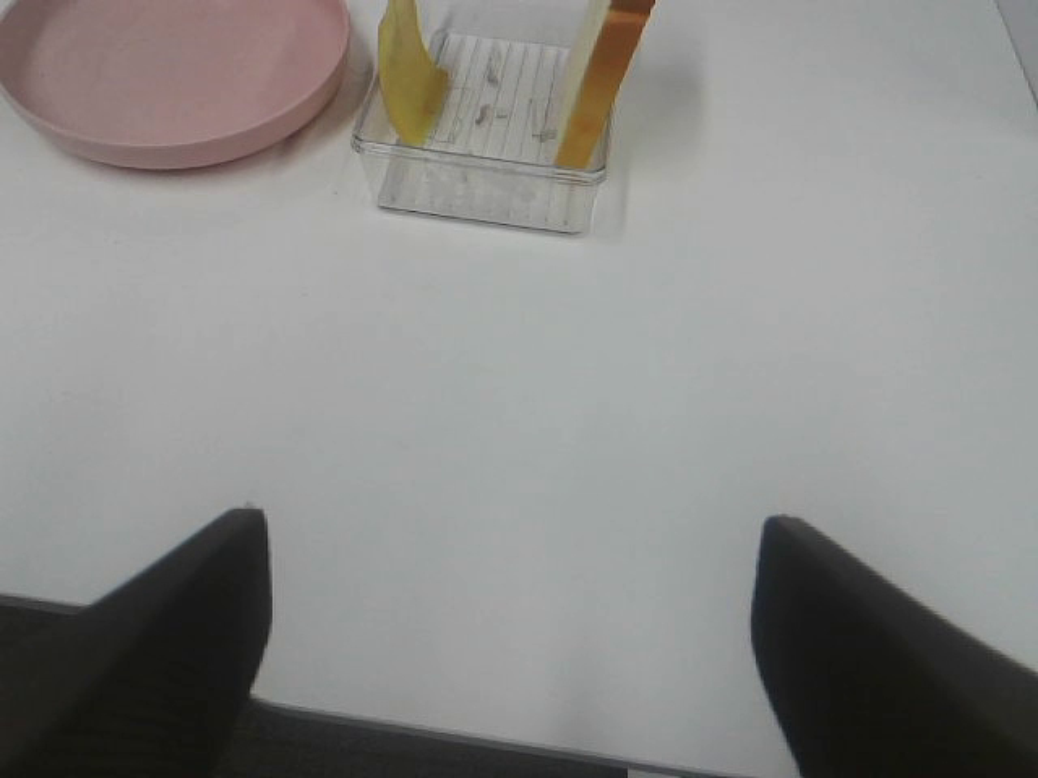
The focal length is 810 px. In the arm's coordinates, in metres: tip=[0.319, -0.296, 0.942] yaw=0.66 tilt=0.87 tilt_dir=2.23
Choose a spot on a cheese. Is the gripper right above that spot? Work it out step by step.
Cheese: at (604, 49)
Going straight down, the gripper lands at: (506, 717)
Gap right in the picture ≈ 0.047 m
Gap up in the picture ≈ 0.297 m
Picture right, in the arm's axes = (cos(yaw), sin(yaw)) = (cos(0.66), sin(0.66)) = (0.790, 0.613)
Picture up, in the arm's axes = (-sin(yaw), cos(yaw)) = (-0.613, 0.790)
Move = gap right × picture right + gap up × picture up = 0.047 × (0.790, 0.613) + 0.297 × (-0.613, 0.790) = (-0.145, 0.263) m
Target = tip + move = (0.319, -0.296) + (-0.145, 0.263) = (0.174, -0.033) m
Length of the move = √((-0.145)² + 0.263²) = 0.300 m
Lined up (within 0.02 m)? 0.300 ≥ 0.02, so no
